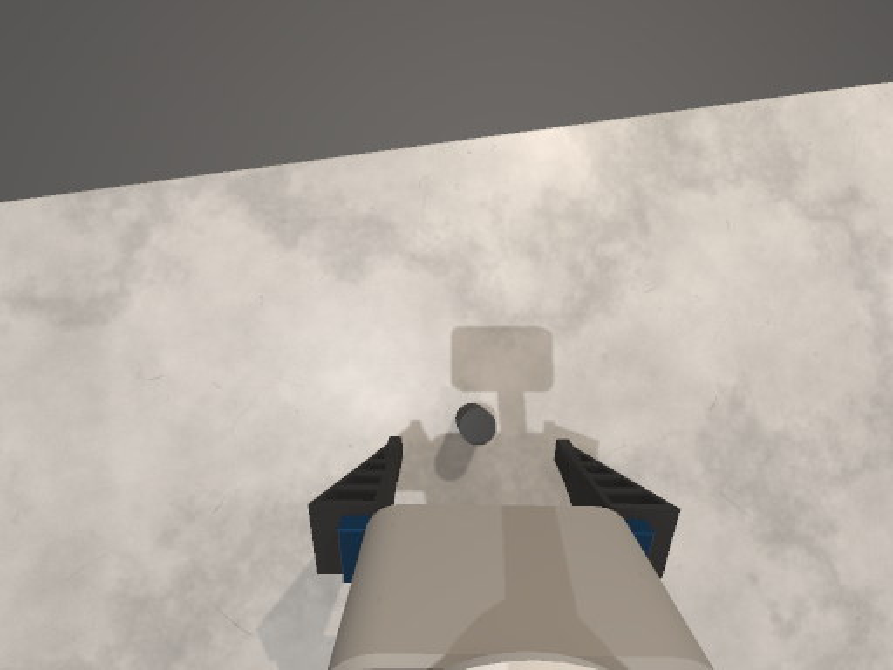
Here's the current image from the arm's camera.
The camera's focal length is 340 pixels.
Only counting the approach direction, the cap is forward of the fingertip plane by 0.7in.
With respect to the fingers, pixel (x=182, y=452) is located on the left.
Relative to the gripper, pixel (x=54, y=358) is on the left.
In the gripper's own frame, pixel (x=54, y=358)'s up/down displacement from the approach line is 1.1in up.
The lateral move that lines the hand up with pixel (x=40, y=355) is 9.6in left.
The axial distance from the jaws to pixel (x=40, y=355) is 1.7in.
